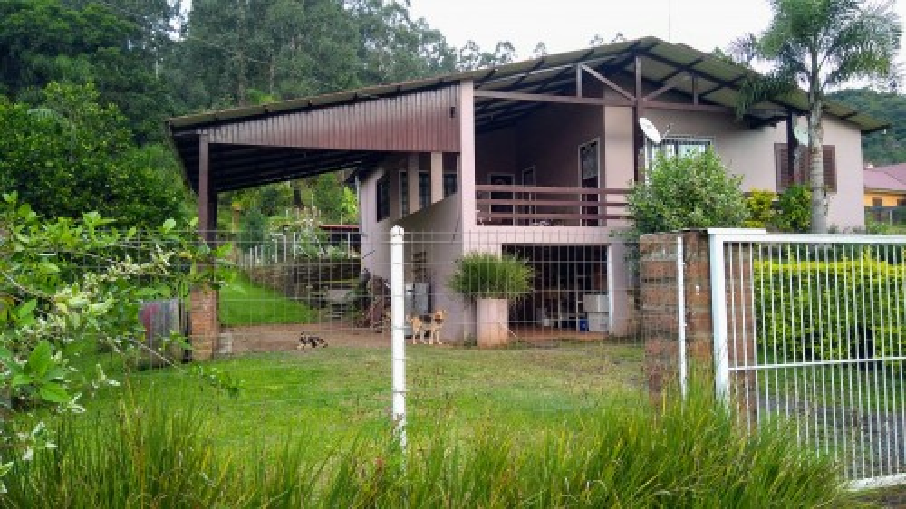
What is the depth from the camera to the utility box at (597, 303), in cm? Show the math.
Edges: (583, 303), (609, 303)
Actual span across the line of sight ~ 26.4 cm
Apparent span = 609 - 583 = 26 px
Focal length ~ 740 px
Distance from the camera = focal length * actual span / apparent span = 740 * 26.4 / 26 = 751.4 cm
